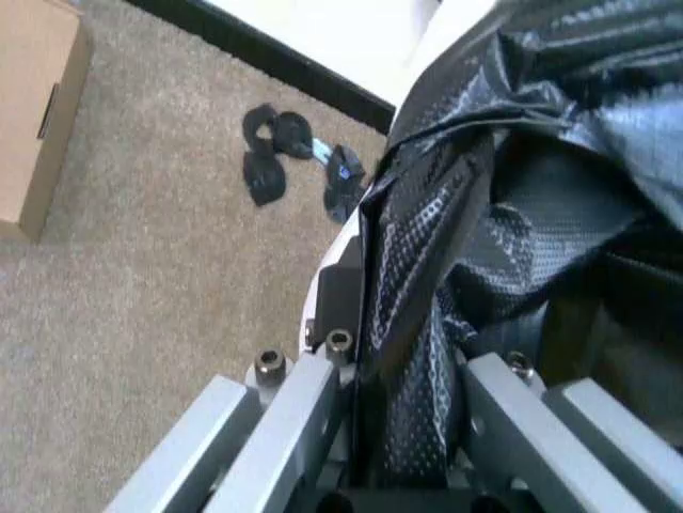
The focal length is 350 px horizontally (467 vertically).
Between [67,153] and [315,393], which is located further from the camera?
[67,153]

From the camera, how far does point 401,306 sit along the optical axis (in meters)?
0.085

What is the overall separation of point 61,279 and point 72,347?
0.057 metres

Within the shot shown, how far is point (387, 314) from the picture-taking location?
3.43 inches

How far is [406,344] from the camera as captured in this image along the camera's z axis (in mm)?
81

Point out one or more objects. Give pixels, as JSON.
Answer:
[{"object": "bag", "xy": [512, 214]}]

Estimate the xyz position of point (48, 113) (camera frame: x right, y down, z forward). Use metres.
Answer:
(-0.295, -0.110, 0.347)

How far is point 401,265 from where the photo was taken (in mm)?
87

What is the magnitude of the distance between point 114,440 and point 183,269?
15.7cm

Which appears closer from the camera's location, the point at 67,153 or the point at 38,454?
the point at 38,454

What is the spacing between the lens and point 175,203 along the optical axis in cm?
44.5

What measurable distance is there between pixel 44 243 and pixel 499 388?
0.462m

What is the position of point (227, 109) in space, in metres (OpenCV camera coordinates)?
(-0.162, -0.163, 0.503)

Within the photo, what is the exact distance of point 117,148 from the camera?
0.423 meters

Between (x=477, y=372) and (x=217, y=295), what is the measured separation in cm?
41.3

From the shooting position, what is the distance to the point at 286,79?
0.551 m

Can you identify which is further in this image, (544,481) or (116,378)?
(116,378)

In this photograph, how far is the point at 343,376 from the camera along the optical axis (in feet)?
0.304
